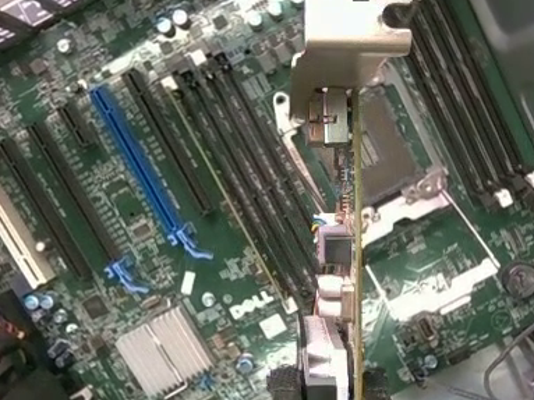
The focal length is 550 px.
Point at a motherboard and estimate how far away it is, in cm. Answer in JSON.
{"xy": [135, 184], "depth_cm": 31.6}
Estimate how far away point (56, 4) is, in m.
0.282
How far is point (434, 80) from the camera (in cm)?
31.3
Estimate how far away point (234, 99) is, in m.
0.310
